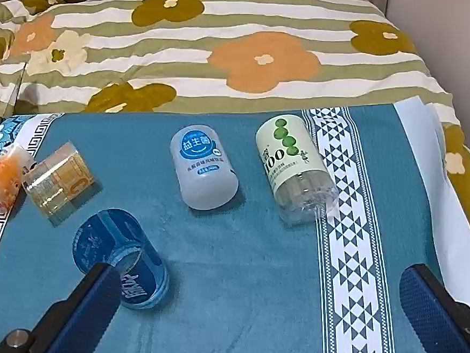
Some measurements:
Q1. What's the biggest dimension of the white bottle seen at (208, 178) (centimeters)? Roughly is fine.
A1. 9 centimeters

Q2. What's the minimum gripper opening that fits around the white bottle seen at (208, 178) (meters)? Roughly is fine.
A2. 0.05 meters

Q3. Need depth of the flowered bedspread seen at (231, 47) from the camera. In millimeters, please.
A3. 865 millimeters

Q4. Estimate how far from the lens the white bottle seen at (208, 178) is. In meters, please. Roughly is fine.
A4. 0.31 meters

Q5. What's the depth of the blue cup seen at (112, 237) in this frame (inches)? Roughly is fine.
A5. 11 inches

